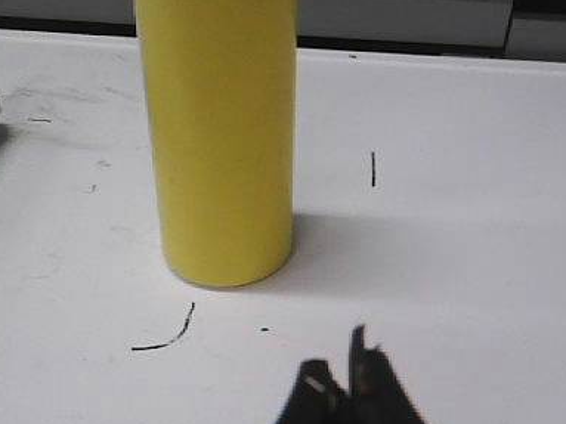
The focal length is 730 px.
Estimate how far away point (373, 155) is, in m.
0.444
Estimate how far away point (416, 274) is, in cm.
35.5
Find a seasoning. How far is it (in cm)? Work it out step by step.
Position in the image: (220, 98)
Edge pixels: (146, 83), (296, 79)
Apparent size = √((296 − 146)² + (83 − 79)²) = 150 px
Real size ≈ 5.9 cm
Distance = focal length × real size / apparent size = 730 × 5.9 / 150 = 28.7 cm
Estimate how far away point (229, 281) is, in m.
0.333
